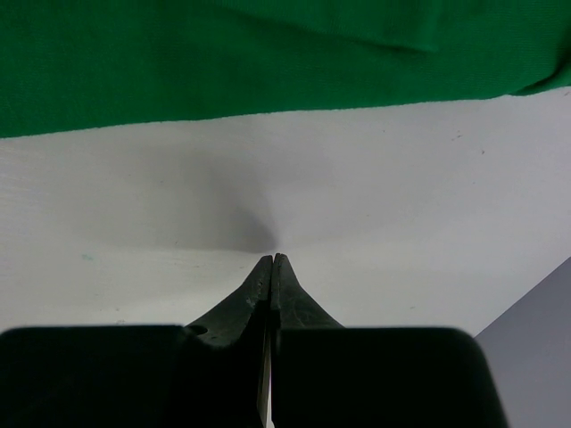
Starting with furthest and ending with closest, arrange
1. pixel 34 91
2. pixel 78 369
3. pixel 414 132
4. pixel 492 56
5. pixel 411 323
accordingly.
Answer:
pixel 411 323
pixel 414 132
pixel 492 56
pixel 34 91
pixel 78 369

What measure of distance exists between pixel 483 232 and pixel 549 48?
11.6 centimetres

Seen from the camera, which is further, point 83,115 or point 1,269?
point 1,269

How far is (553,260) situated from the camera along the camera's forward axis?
0.254 m

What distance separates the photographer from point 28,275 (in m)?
0.127

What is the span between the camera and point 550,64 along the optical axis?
0.364 feet

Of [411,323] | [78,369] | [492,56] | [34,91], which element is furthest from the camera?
[411,323]

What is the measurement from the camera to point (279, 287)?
0.343ft

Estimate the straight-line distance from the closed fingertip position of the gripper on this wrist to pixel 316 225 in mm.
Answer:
24

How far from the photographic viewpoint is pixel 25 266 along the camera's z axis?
123 millimetres

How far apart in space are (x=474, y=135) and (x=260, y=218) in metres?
0.096

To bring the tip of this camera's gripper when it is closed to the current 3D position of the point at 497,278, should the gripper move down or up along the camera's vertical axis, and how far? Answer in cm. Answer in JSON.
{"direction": "down", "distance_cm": 2.5}

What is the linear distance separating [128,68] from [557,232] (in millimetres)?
261

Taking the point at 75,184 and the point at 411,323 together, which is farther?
the point at 411,323

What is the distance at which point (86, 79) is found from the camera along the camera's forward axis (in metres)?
0.086

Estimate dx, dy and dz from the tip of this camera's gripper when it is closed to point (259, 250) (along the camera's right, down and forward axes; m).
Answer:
(-0.007, -0.005, 0.006)

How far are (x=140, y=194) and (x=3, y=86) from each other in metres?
0.047

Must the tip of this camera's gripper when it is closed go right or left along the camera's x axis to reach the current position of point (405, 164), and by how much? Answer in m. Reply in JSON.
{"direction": "right", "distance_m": 0.054}

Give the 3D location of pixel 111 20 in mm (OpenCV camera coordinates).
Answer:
(-40, -45, 79)

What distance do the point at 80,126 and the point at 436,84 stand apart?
10.3 centimetres

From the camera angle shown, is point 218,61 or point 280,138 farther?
point 280,138

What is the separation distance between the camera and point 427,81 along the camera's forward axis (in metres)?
0.105

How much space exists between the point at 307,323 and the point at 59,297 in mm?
111

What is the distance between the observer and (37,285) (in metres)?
0.131

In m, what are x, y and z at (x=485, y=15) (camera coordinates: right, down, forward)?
(0.056, -0.057, 0.098)

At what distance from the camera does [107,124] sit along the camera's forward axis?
0.095 meters

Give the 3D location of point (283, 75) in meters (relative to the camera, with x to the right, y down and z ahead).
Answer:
(-0.001, -0.039, 0.097)
